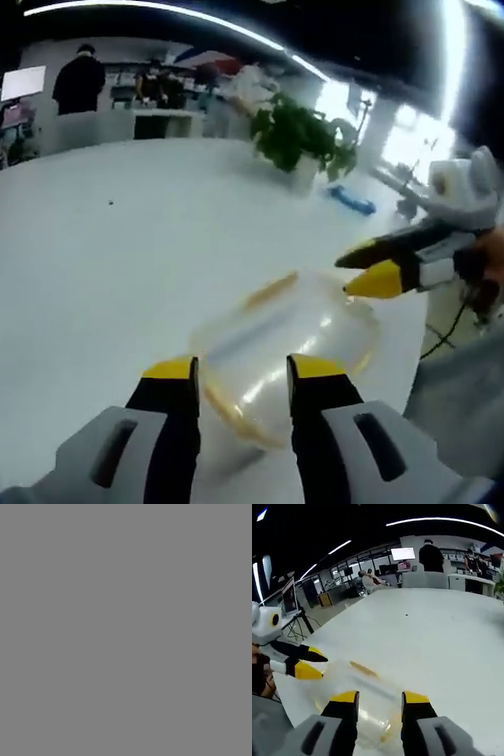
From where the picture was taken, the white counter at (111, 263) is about 11.3 in away.
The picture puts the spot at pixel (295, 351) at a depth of 9.6 in.
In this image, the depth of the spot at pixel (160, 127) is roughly 104.0 in.
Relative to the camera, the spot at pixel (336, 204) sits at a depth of 27.3 in.
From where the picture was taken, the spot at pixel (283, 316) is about 11.2 in away.
